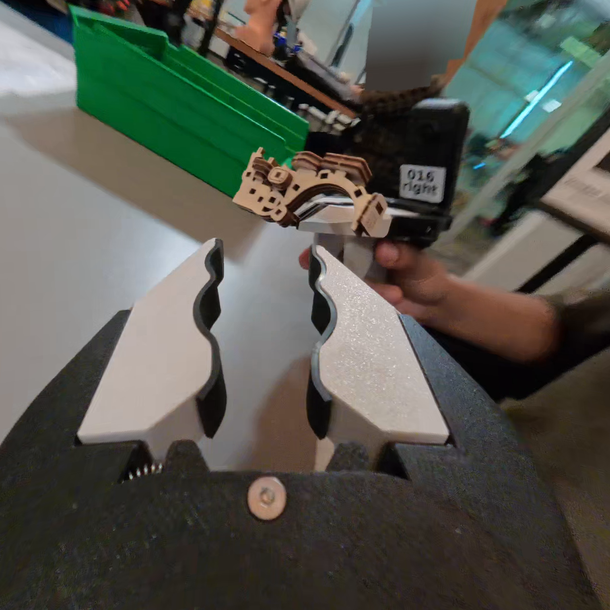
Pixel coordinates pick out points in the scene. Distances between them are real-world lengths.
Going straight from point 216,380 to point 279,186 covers 12.4cm.
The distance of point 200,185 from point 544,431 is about 42.0cm.
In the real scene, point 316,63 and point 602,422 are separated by 174.0cm, point to point.
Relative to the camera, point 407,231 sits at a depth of 23.0cm.
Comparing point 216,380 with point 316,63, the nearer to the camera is point 216,380.
